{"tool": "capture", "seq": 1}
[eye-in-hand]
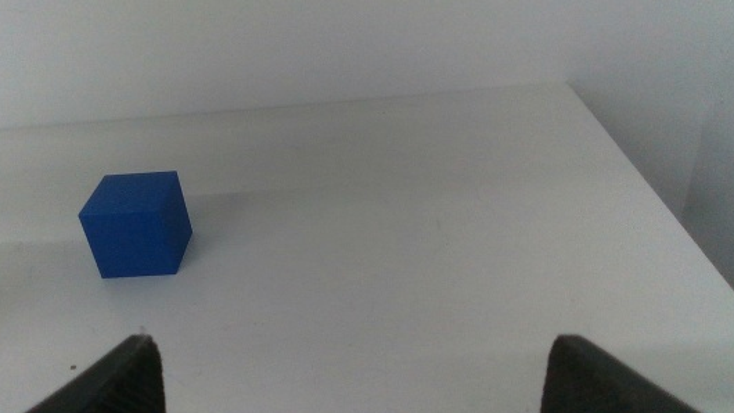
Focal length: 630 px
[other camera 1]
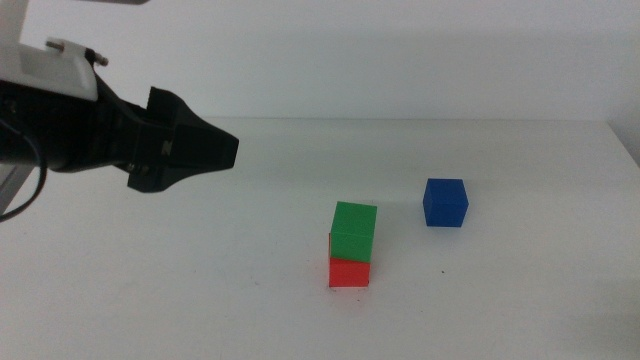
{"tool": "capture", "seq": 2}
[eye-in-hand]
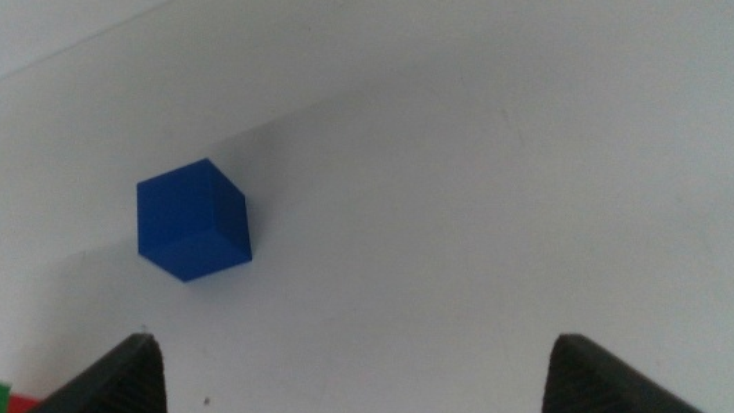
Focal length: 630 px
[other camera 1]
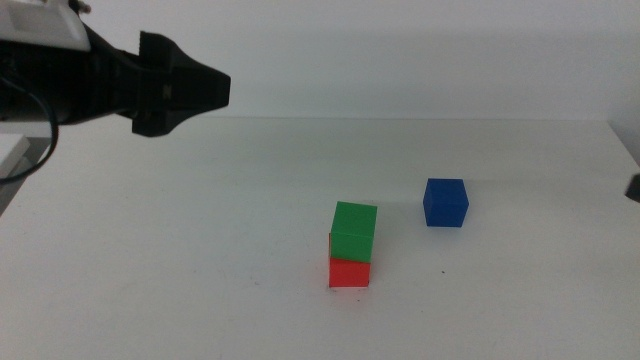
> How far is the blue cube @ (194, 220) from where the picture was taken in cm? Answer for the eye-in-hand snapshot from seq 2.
Roughly 36.9 centimetres.
